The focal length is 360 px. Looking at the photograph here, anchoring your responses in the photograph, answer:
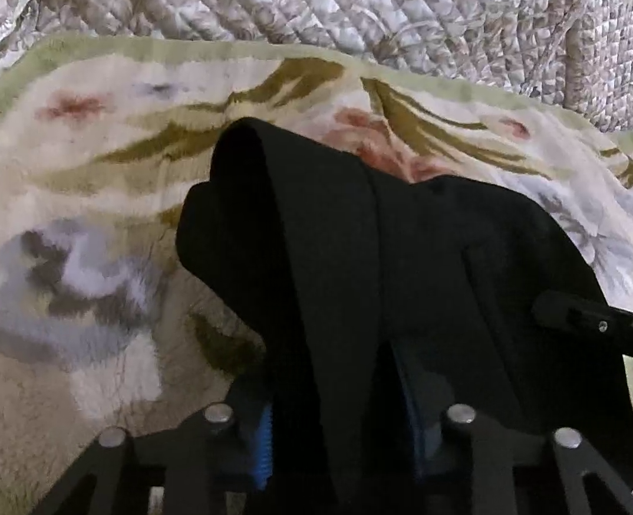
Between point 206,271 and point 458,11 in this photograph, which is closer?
point 206,271

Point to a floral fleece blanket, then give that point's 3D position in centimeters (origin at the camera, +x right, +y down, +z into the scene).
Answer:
(48,286), at (-12.9, 1.5, 14.0)

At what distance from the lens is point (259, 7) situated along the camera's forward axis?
356mm

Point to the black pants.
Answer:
[402, 257]

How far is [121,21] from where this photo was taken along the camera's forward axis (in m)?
0.324

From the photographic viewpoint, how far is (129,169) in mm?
204

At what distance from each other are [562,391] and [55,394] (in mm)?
228

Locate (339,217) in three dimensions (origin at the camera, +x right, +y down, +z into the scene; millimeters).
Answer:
(7, -13, 116)

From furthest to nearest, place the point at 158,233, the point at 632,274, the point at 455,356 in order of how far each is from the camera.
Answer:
1. the point at 632,274
2. the point at 158,233
3. the point at 455,356

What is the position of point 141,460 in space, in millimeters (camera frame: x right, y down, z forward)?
(-39, 45, 65)

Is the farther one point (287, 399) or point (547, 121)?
point (547, 121)

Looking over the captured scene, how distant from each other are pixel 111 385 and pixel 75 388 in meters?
0.017

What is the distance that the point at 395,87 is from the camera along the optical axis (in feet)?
1.275

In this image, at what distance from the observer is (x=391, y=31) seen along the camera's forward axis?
0.412 metres

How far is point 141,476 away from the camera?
0.208 feet

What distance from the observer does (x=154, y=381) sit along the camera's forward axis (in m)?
0.131

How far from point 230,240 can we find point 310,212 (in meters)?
0.035

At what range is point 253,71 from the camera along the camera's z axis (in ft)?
1.038

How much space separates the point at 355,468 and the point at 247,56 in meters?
0.372
